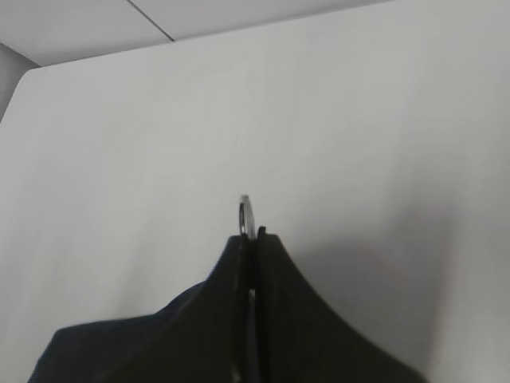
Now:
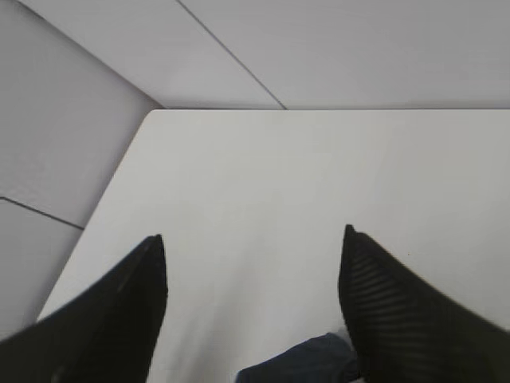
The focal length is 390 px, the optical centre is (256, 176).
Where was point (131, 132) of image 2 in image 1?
[7, 102]
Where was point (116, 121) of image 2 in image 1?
out of view
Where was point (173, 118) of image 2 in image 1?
[51, 77]
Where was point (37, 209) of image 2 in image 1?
out of view
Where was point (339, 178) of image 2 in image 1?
[235, 103]
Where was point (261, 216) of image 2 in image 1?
[156, 163]
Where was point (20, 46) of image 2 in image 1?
out of view
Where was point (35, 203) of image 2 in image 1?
out of view
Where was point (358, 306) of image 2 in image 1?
on the gripper
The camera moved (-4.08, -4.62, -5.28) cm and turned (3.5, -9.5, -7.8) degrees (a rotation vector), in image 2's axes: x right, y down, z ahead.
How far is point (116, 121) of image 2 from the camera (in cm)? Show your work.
In image 1: out of view, so can't triangulate
Depth by eye ≈ 80.9 cm
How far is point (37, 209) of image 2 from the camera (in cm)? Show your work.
In image 1: out of view, so can't triangulate
Depth by eye ≈ 74.0 cm
